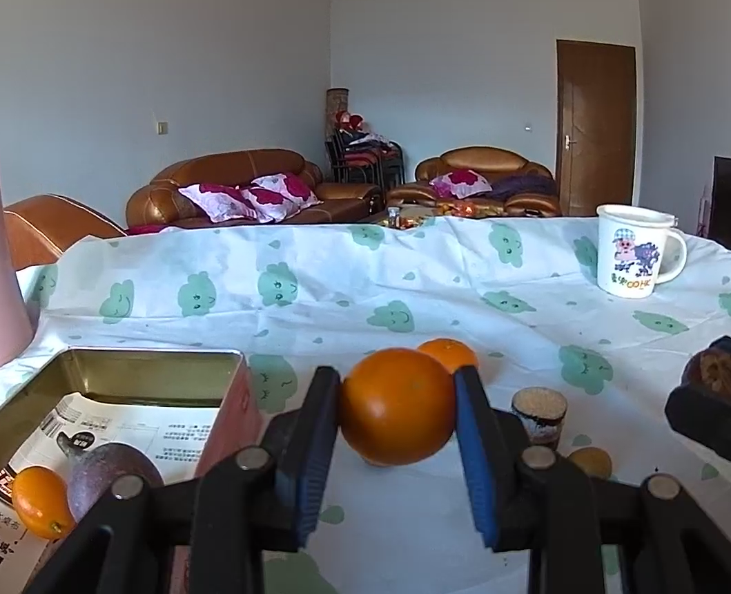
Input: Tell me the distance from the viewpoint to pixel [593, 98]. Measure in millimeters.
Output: Approximately 3594 millimeters
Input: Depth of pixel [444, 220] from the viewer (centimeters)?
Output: Approximately 52.3 centimeters
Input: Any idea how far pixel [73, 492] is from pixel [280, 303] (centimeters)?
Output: Approximately 31.1 centimeters
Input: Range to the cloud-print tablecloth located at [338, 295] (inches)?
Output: Approximately 18.0 inches
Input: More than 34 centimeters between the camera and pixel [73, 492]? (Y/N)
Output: N
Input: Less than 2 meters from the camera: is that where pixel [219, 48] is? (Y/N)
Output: N
